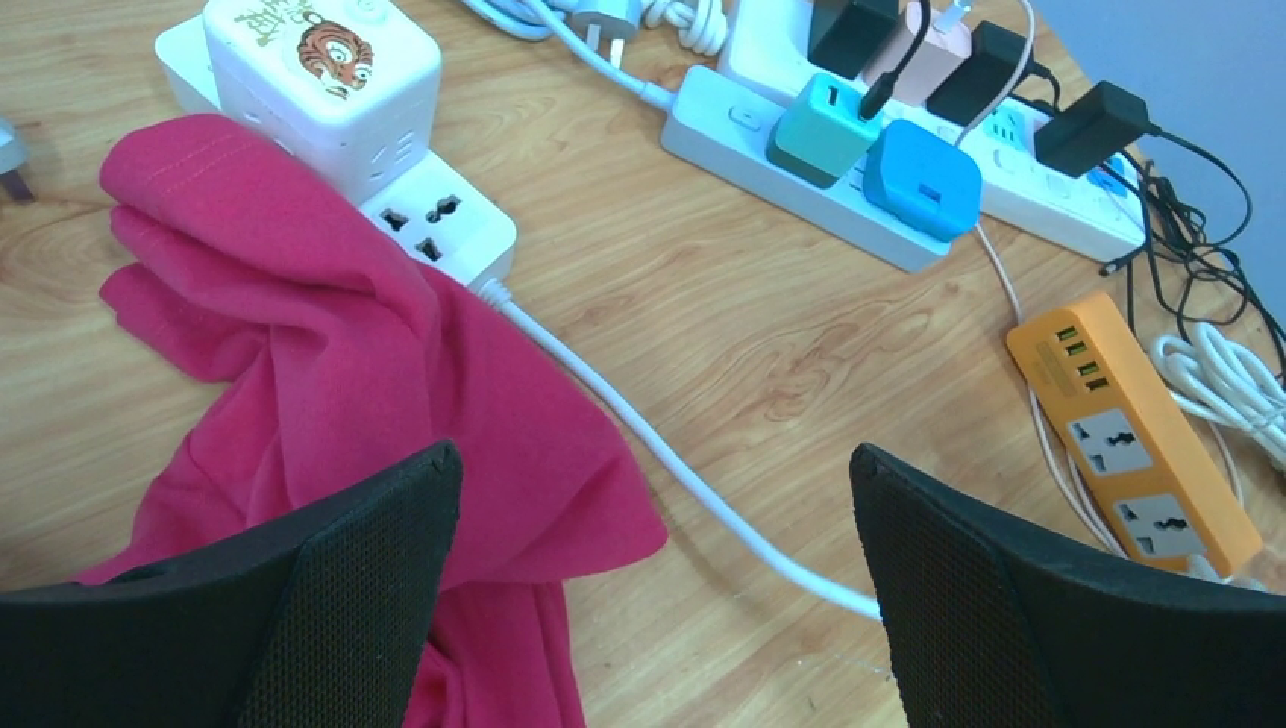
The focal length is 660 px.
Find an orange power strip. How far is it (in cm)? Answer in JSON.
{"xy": [1171, 511], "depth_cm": 33.4}
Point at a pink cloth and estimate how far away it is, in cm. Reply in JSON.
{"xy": [275, 296], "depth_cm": 20.3}
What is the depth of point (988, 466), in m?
0.359
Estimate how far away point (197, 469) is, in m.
0.209
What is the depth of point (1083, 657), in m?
0.066
